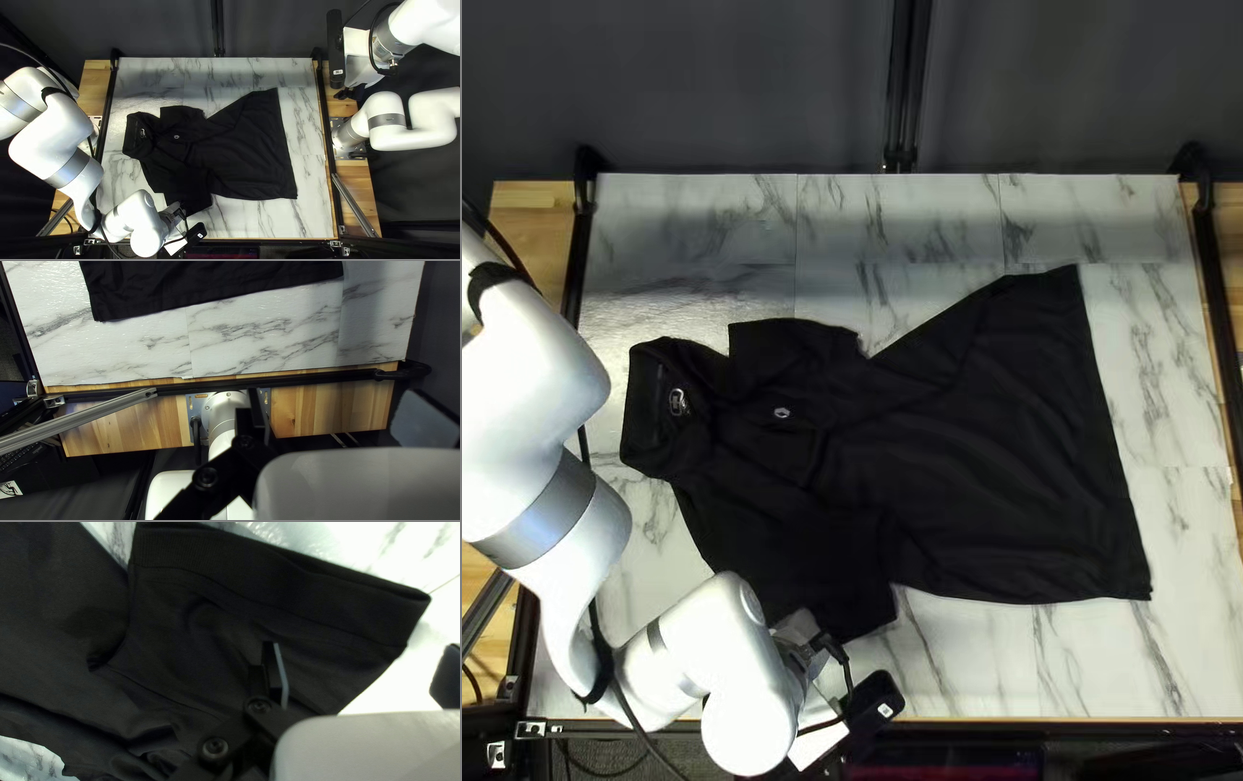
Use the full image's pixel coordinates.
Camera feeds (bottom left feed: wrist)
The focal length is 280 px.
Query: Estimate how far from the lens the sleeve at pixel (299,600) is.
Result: About 15.5 centimeters
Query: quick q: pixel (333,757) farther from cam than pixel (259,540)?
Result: Nope
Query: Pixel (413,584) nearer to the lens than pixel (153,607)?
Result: Yep
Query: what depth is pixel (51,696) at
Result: About 29.0 centimeters
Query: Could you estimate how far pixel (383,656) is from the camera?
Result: About 16.3 centimeters
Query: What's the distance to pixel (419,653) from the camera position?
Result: About 16.5 centimeters
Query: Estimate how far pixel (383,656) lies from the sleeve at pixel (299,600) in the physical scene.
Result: About 6.1 centimeters
